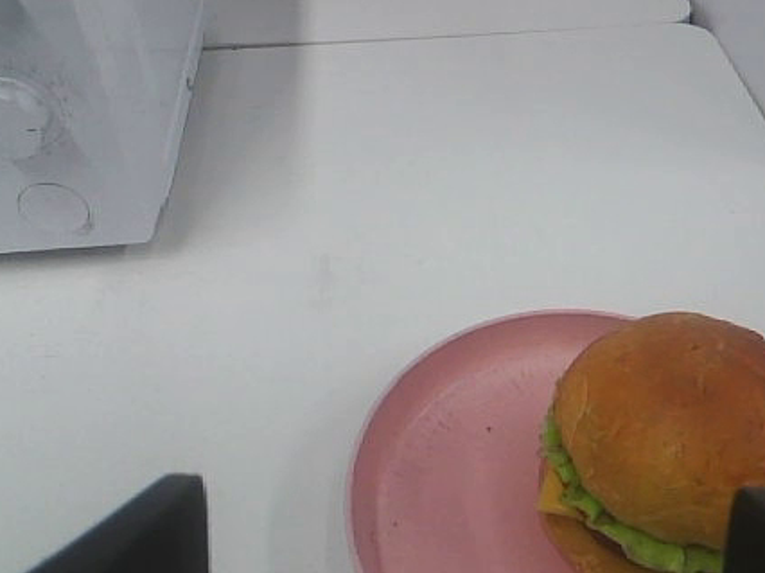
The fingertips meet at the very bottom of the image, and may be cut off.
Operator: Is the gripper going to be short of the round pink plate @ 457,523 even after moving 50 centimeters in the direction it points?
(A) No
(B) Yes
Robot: A
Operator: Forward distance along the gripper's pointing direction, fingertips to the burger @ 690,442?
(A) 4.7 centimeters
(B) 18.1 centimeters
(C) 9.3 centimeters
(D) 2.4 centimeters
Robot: B
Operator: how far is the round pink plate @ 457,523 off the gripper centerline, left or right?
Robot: 0.4 centimeters to the left
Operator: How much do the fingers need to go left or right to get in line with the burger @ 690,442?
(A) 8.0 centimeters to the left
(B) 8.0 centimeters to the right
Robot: B
